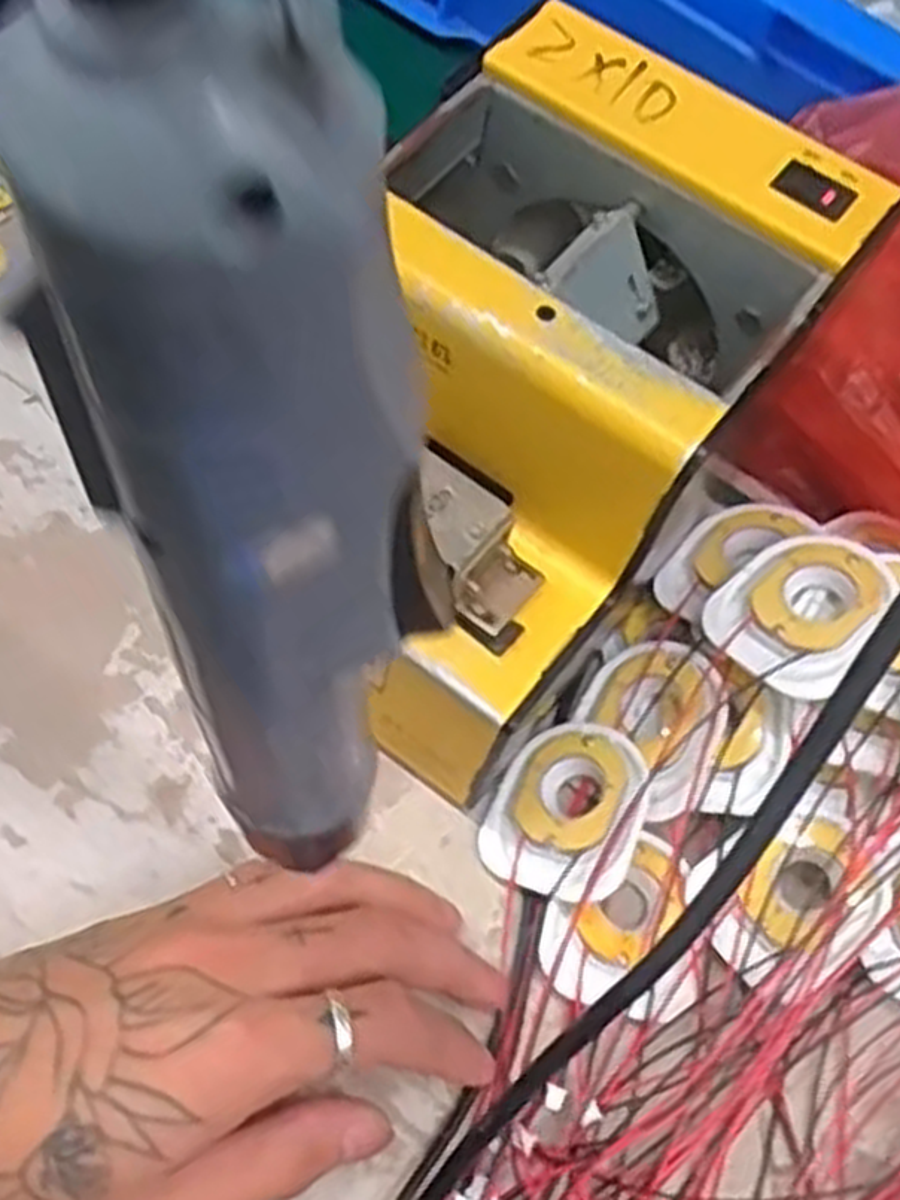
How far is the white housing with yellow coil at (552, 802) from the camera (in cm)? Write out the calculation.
Edges: (593, 723), (536, 893)
Physical size ≈ 5.8 cm
Apparent size = √((593 − 536)² + (893 − 723)²) = 179 px
Focal length ≈ 1160 px
Depth = focal length × physical size / apparent size = 1160 × 5.8 / 179 = 37.6 cm
